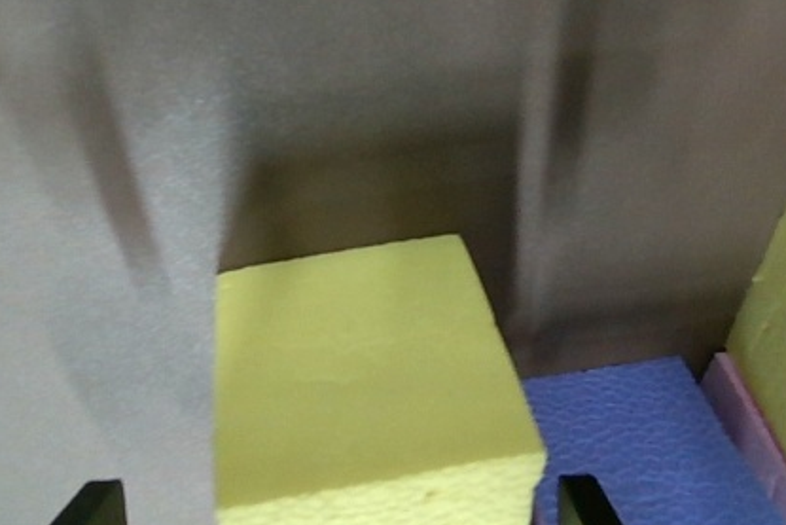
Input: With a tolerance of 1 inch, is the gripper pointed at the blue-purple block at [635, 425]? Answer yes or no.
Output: no
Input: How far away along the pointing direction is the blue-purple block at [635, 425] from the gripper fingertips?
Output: 3.8 centimetres.
